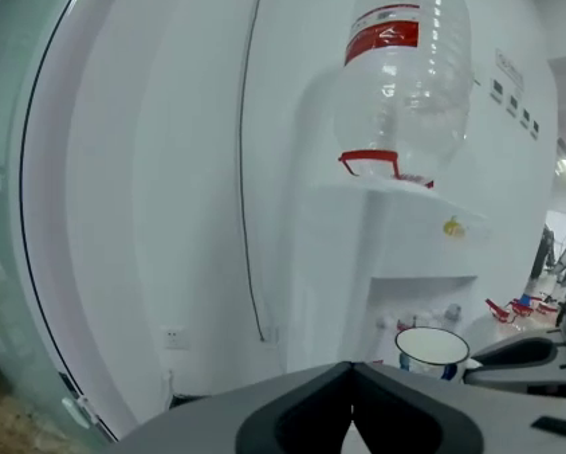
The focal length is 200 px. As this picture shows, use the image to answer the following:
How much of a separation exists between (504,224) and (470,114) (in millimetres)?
535

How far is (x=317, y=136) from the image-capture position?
1.643 feet

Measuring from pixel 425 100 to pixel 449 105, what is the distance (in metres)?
0.046

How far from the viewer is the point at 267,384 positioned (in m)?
0.075

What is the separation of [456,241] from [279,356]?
2.010 feet

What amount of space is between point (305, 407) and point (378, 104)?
35.8 cm

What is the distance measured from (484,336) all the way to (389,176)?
0.887 meters

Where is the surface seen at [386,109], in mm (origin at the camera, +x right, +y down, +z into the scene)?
(141, -182, 262)

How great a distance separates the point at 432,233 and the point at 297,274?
309 mm

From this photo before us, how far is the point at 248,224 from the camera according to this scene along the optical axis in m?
0.522

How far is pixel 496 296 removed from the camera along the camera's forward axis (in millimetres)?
638

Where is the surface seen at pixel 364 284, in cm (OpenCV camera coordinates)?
(8.6, 6.1, 19.9)

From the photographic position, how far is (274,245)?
0.534 meters

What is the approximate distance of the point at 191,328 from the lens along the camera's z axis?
557 millimetres

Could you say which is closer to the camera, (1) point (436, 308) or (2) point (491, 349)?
(2) point (491, 349)

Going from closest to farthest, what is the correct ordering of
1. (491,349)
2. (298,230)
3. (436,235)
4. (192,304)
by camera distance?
(491,349) < (436,235) < (298,230) < (192,304)

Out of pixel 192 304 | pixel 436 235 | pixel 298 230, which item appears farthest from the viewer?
pixel 192 304

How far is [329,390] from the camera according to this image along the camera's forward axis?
7.2 centimetres

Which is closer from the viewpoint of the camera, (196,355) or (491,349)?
(491,349)

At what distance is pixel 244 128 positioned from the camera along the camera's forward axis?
489 mm

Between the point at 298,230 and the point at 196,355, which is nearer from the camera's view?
the point at 298,230

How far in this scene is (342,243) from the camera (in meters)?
0.228

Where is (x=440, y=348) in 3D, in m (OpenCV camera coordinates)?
(0.142, 0.112, 0.128)
